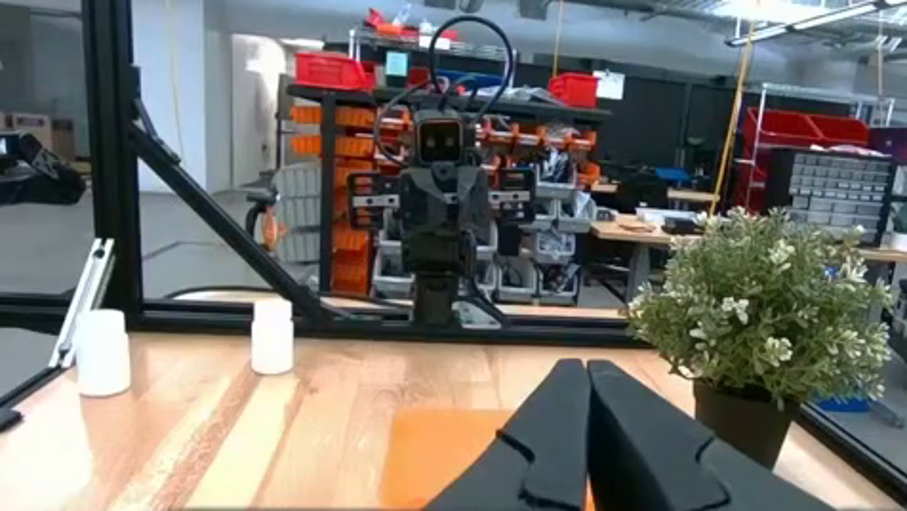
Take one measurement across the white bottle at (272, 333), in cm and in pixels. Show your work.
Physical size ≈ 7.5 cm
Edge pixels: (272, 300), (272, 372)
Size in the image = 372 - 300 = 72 px
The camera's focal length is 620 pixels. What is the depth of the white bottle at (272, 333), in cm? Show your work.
Distance from the camera = focal length · physical size / size in the image = 620 · 7.5 / 72 = 64.6 cm
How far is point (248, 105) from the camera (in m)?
5.063
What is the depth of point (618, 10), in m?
5.043
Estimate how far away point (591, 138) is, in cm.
252.8
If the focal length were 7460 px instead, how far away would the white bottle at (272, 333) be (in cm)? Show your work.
Distance from the camera = focal length · physical size / size in the image = 7460 · 7.5 / 72 = 777.1 cm
